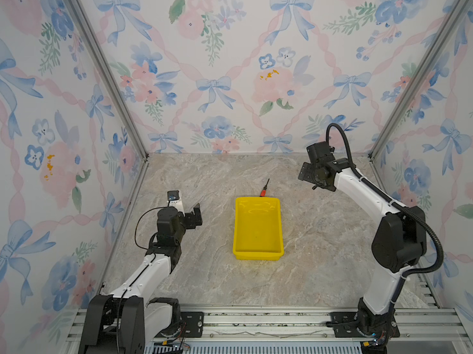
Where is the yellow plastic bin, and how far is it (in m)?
(258, 232), 0.955 m
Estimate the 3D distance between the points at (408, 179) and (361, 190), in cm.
57.9
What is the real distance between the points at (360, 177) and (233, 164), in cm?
68.8
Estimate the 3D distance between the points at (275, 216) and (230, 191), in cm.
26.2
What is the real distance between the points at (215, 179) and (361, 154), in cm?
76.9
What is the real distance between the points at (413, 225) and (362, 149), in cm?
80.6
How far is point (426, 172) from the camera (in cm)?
90.3
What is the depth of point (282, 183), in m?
1.11
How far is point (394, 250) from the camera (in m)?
0.50
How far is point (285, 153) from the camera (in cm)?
126.0
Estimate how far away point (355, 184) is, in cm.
60.0
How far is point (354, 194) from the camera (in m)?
0.60
